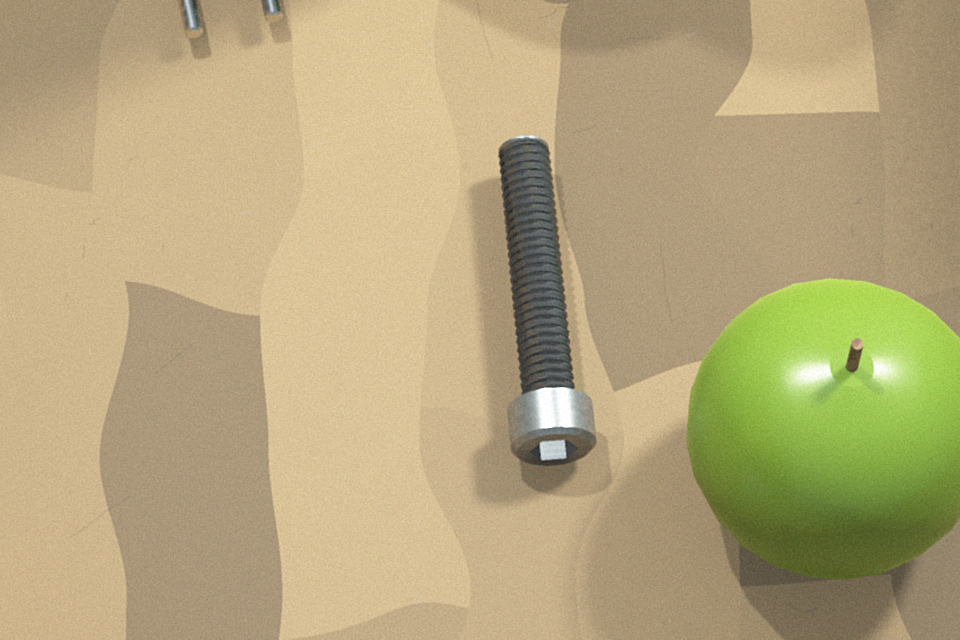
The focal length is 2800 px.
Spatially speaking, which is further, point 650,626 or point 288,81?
point 288,81

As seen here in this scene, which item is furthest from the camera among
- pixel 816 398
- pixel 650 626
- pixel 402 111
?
pixel 402 111

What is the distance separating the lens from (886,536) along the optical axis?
56.0 cm

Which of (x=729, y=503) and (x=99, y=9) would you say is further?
(x=99, y=9)

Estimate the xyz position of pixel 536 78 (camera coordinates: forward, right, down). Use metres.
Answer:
(0.656, 0.013, -0.056)

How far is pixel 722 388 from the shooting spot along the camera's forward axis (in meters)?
0.57

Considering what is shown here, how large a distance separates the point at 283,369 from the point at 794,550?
0.413ft

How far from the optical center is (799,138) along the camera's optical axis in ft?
2.13

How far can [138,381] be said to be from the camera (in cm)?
62.1

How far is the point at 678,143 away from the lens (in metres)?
0.65

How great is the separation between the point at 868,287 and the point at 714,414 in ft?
0.14

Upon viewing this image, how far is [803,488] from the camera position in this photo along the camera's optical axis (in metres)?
0.56

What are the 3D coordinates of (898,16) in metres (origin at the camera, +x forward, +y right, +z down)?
(0.663, 0.099, -0.072)

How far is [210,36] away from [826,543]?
0.20 metres

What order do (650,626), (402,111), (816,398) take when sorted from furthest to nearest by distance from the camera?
(402,111)
(650,626)
(816,398)

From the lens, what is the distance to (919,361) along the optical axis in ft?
1.84

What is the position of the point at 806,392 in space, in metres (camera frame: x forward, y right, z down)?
(0.556, 0.065, 0.014)

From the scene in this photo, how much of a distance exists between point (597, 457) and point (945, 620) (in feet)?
0.27

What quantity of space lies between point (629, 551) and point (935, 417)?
0.08 m

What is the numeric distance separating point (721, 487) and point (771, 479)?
0.046ft

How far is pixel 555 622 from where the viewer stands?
23.37 inches

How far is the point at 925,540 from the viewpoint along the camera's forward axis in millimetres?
567

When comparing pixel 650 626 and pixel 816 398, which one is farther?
pixel 650 626
